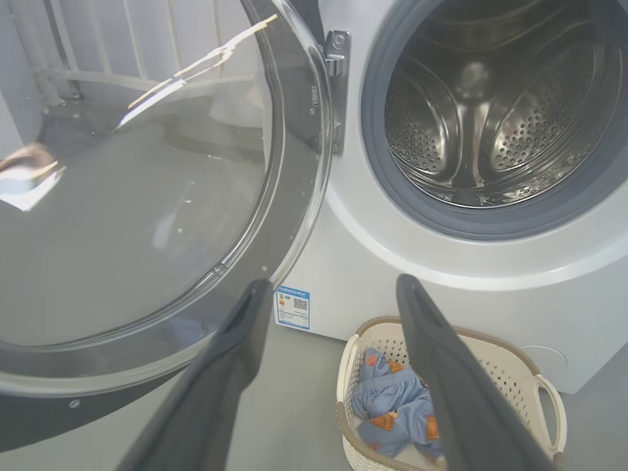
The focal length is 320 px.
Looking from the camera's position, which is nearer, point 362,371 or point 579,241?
point 579,241

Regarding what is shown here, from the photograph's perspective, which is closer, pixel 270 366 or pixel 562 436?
pixel 562 436

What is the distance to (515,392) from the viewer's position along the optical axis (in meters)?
0.47

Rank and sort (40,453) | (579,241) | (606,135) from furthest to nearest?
(40,453) → (579,241) → (606,135)

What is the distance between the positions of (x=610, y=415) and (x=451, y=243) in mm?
449

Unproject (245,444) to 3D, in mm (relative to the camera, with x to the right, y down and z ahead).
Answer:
(-100, 310, 492)

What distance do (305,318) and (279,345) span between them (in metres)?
0.08

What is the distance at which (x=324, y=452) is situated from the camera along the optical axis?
1.591ft

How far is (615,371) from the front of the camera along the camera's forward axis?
0.58 meters

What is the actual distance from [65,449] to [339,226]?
1.642ft

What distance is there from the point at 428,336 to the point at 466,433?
0.91 inches

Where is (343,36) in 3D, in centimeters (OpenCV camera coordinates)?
(3.1, -21.0, 33.5)

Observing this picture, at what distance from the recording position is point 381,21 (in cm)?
32.3

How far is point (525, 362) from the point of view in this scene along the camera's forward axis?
0.47m

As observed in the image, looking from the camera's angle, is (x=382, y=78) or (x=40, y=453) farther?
(x=40, y=453)

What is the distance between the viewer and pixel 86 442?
485mm

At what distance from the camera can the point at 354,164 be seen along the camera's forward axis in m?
0.43

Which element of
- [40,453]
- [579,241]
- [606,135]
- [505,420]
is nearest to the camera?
[505,420]

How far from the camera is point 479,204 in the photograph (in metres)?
0.44

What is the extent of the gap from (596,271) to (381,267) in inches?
11.37

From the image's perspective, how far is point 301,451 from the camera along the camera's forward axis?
1.594ft

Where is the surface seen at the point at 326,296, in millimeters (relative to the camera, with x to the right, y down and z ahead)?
(23, 105, 562)

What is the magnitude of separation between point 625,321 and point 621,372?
274 millimetres
